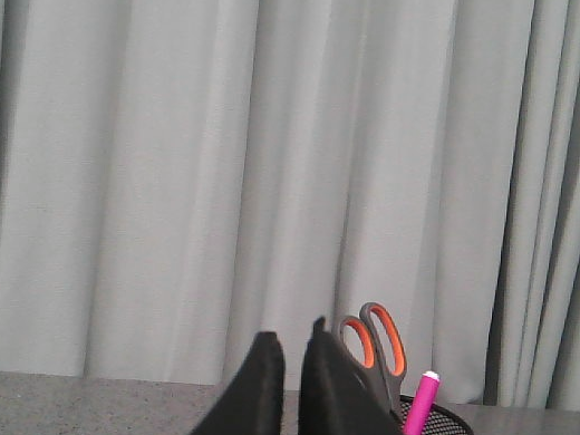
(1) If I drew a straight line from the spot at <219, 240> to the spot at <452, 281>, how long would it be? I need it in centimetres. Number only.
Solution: 32.9
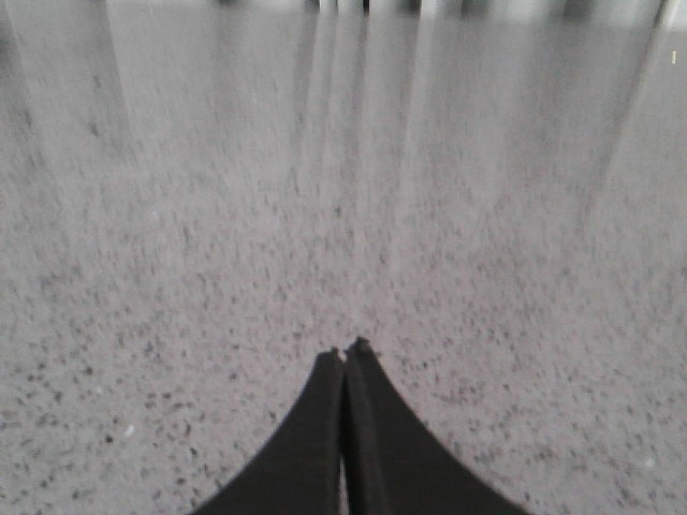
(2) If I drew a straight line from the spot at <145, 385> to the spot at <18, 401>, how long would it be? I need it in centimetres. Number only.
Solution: 3.6
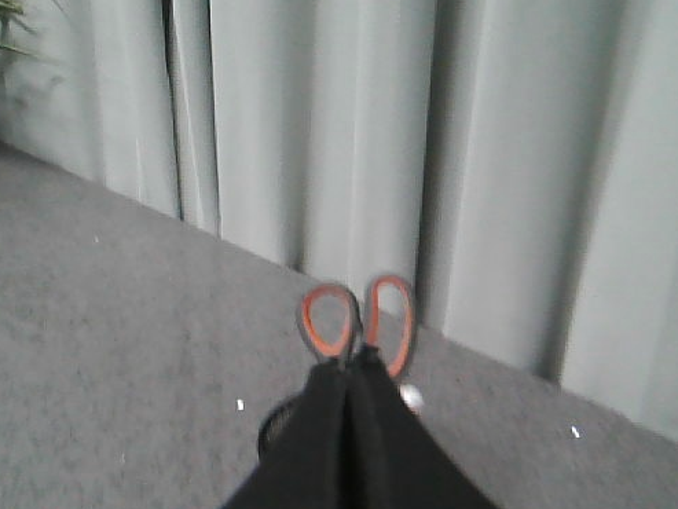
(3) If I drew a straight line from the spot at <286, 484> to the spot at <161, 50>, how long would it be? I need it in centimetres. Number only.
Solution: 77.8
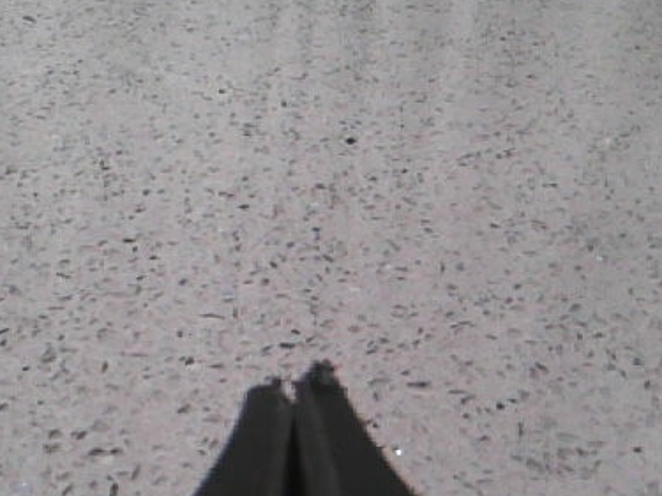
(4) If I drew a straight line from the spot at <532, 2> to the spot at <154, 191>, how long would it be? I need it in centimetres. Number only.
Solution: 17.8
